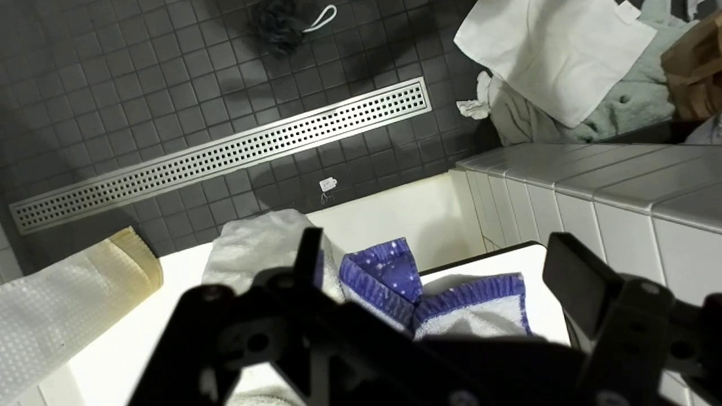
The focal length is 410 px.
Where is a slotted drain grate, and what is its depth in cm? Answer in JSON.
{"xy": [225, 154], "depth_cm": 90.7}
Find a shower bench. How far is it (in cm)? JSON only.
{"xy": [507, 263], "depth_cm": 39.9}
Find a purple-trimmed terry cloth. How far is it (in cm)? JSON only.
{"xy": [474, 296], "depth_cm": 38.2}
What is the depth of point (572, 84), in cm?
78.4
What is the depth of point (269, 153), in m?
0.91
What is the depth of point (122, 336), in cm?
92.7
